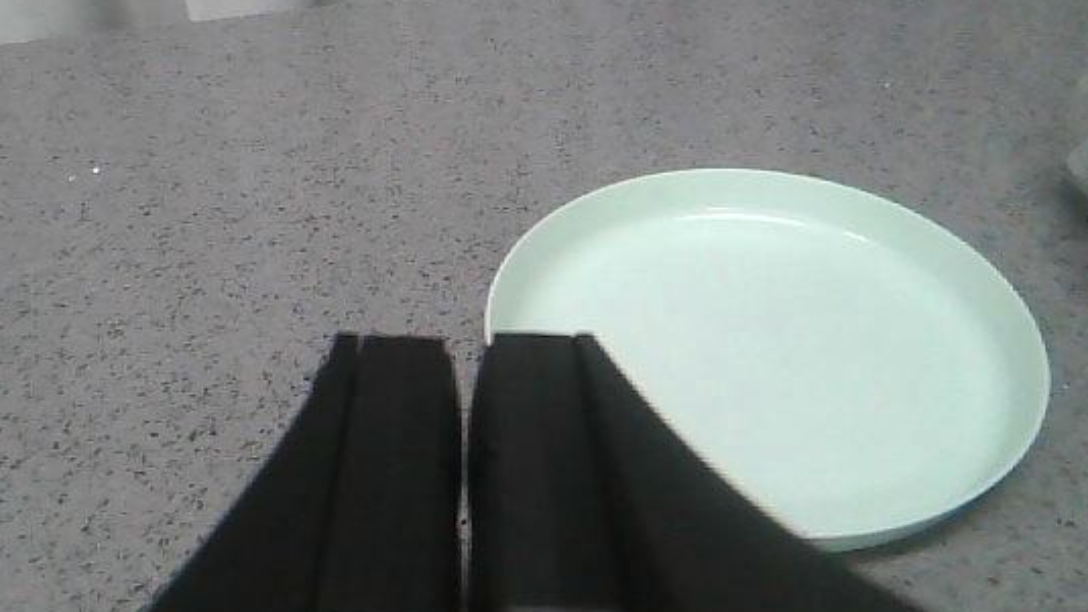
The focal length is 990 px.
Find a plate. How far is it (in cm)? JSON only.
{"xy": [830, 348], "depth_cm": 35.3}
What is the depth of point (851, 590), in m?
0.069
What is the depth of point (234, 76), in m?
0.586
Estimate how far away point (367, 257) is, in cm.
42.7
